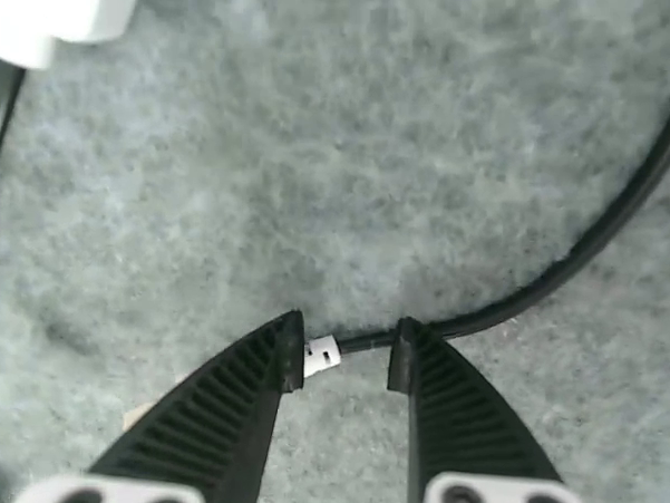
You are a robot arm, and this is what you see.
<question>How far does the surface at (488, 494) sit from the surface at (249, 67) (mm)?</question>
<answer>About 87 mm</answer>
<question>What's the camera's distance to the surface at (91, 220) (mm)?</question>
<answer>About 117 mm</answer>
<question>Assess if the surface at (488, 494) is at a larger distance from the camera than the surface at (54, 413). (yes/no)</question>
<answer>No</answer>
